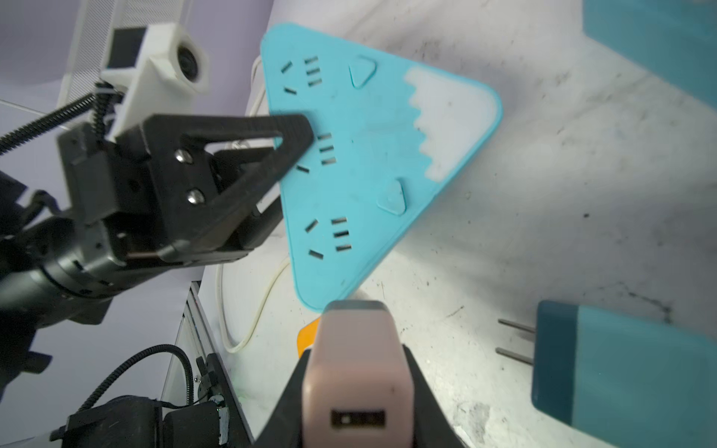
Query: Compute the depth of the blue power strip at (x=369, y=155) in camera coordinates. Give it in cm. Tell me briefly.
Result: Estimated at 12.6cm.
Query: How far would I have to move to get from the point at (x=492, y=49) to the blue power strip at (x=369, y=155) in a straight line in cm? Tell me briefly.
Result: Around 11.4cm.
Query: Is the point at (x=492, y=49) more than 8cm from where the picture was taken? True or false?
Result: true
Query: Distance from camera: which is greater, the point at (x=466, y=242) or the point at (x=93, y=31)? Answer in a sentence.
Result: The farther one is the point at (x=93, y=31).
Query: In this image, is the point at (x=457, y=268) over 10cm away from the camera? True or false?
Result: true
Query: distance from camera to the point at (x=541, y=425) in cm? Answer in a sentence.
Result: The point at (x=541, y=425) sits about 11.7cm away.
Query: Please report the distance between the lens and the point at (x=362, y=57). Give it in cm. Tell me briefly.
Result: Estimated at 13.3cm.
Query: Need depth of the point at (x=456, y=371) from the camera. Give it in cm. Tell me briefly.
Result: Around 14.6cm.
